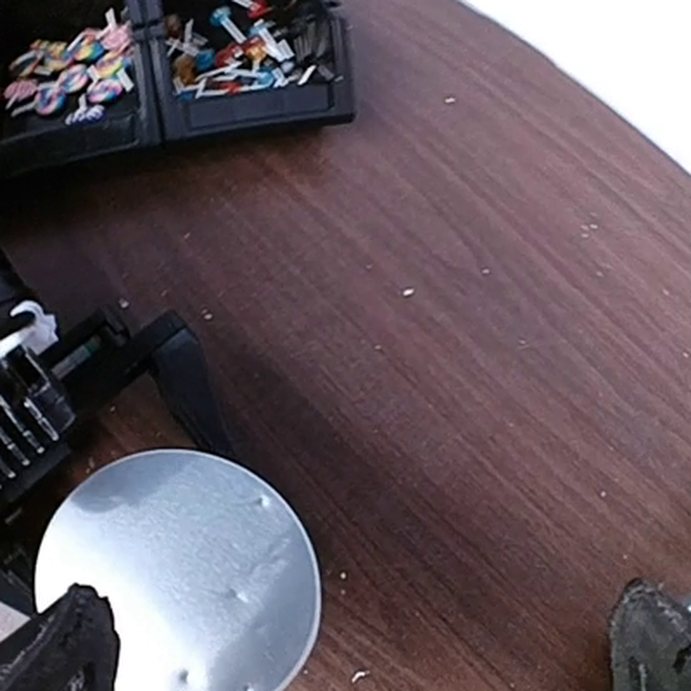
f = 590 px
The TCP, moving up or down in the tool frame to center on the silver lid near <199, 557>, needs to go 1.6 inches down.
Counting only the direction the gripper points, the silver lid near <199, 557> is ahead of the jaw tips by 2.1 inches.
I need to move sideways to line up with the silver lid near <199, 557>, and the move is 1.8 inches left.
